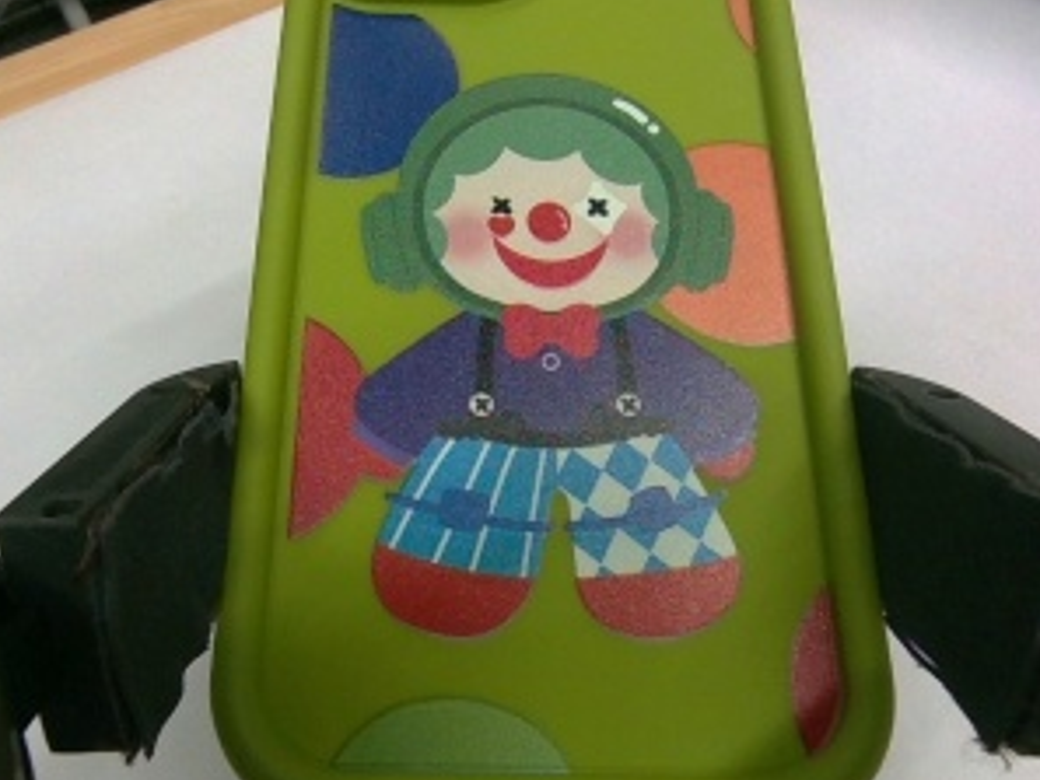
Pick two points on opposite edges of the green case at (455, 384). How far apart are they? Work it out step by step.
Actual span ≈ 6.8 cm
Endpoints: (246, 384), (845, 384)
Span in pixels = 845 - 246 = 599 px
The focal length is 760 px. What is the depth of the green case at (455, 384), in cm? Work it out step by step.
Distance = focal length · actual span / span in pixels = 760 · 6.8 / 599 = 8.6 cm
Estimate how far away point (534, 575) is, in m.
0.081
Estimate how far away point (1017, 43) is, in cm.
26.9
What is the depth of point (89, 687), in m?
0.063
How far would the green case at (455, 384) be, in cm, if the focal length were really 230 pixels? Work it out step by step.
Distance = focal length · actual span / span in pixels = 230 · 6.8 / 599 = 2.6 cm
